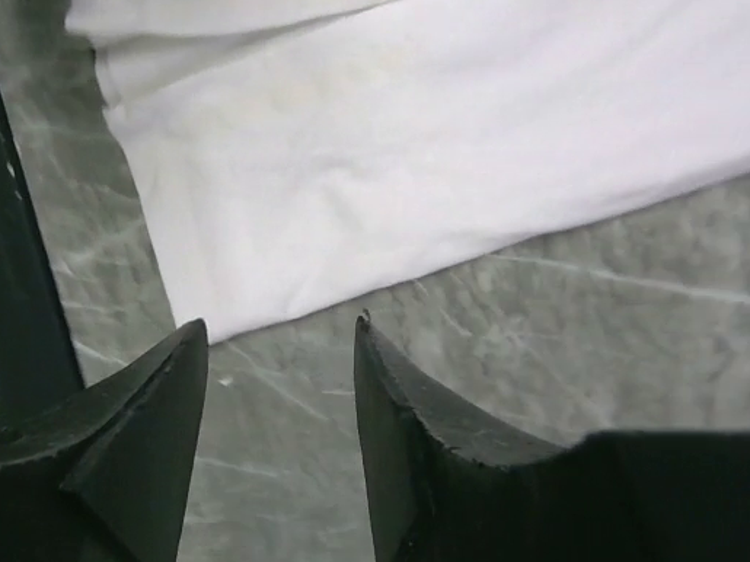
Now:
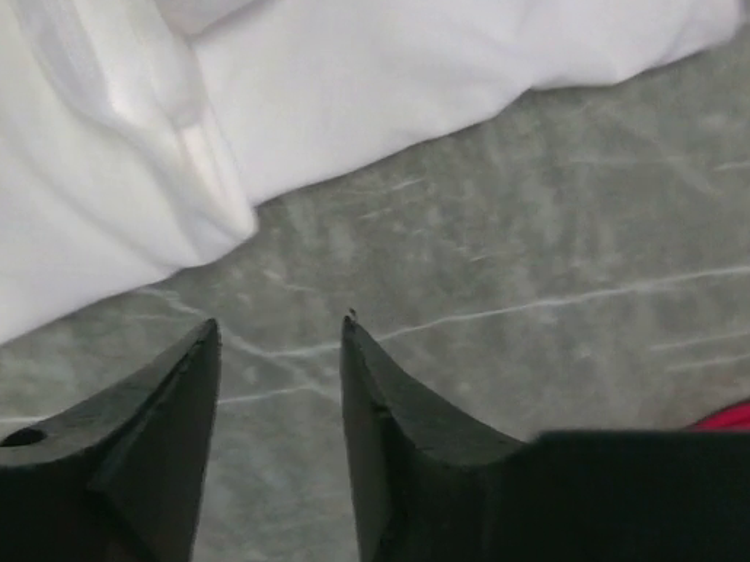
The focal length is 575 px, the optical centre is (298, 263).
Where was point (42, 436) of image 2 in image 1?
on the gripper
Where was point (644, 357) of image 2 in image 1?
out of view
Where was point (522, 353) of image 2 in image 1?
out of view
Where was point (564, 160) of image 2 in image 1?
out of view
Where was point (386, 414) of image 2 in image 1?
on the gripper
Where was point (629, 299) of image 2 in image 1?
out of view
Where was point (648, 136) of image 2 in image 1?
out of view
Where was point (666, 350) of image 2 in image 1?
out of view
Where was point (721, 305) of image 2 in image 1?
out of view
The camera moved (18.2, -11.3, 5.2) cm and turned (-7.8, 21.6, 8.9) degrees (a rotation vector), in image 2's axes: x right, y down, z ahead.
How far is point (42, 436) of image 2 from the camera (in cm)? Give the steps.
Same point in image 1: it moves with the camera, so can't triangulate
Depth by eye ≈ 7.8 cm
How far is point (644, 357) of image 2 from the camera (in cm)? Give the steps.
Same point in image 1: out of view, so can't triangulate
Depth by eye ≈ 34.5 cm
